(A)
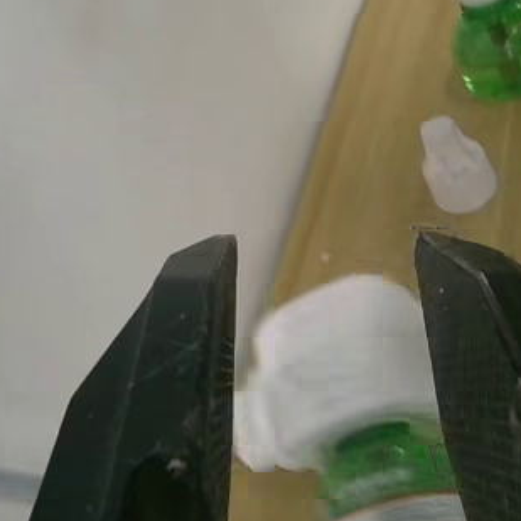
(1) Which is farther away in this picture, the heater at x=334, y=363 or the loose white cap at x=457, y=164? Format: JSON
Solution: {"result": "loose white cap"}
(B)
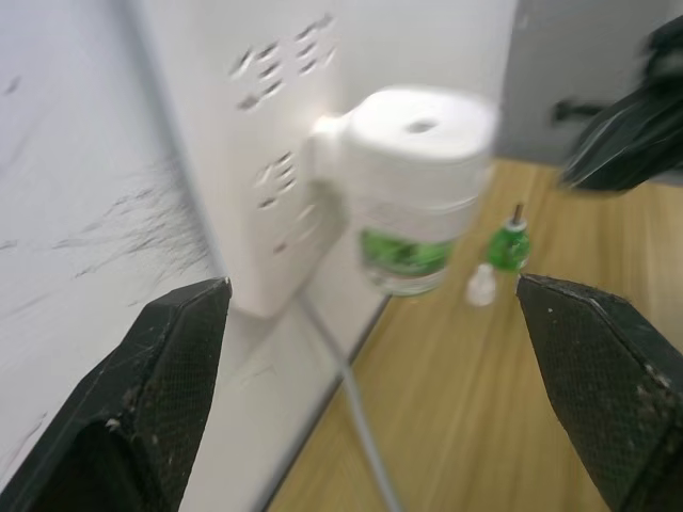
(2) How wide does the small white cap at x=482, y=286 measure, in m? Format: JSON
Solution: {"result_m": 0.027}
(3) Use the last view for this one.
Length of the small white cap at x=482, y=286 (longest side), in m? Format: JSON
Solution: {"result_m": 0.041}
